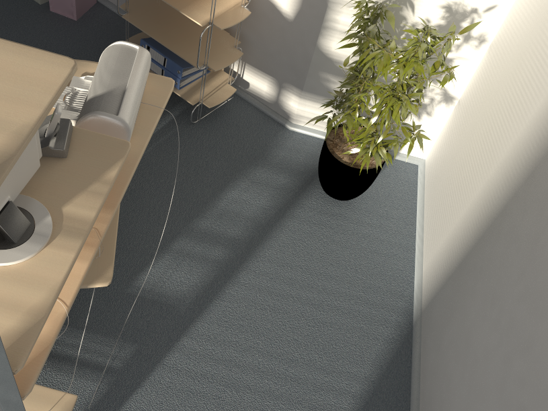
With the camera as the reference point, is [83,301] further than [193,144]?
No

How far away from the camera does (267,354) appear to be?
254 cm

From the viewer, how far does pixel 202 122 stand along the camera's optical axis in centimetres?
337

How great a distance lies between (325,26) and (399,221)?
3.52 ft

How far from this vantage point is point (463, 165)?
2796 millimetres

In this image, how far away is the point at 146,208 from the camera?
291 centimetres

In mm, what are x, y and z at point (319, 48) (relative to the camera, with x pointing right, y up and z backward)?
(230, 804, -3077)

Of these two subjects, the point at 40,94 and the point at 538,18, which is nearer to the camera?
the point at 40,94

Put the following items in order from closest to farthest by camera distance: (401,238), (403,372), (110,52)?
(110,52) < (403,372) < (401,238)

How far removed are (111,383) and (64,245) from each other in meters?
0.90

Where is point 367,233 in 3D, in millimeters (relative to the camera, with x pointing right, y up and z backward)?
(483, -143, -3088)

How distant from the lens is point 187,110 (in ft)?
11.2

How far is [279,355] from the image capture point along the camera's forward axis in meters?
2.55

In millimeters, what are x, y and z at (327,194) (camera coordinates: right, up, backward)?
(286, 60, -3188)

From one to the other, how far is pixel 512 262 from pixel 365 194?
4.27 feet

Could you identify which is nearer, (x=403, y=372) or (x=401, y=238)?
(x=403, y=372)

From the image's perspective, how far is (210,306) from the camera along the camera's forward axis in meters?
2.63

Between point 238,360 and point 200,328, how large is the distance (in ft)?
0.71

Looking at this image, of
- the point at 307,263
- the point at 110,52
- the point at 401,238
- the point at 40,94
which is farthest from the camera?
the point at 401,238

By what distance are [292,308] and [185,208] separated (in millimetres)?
736

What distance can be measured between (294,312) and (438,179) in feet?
3.53

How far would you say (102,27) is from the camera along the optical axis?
3.74 meters

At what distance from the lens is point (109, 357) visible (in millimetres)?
2390
